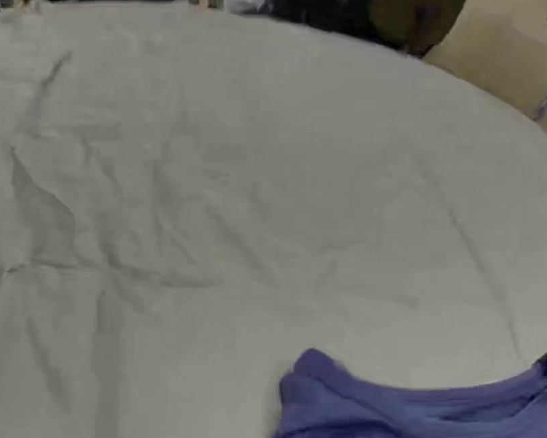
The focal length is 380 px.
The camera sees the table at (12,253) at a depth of 0.209 m.
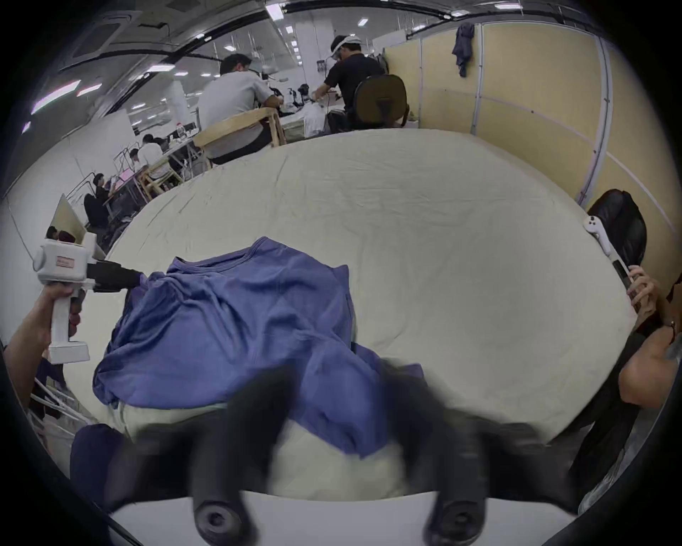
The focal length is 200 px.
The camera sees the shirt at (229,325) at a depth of 0.224 m.
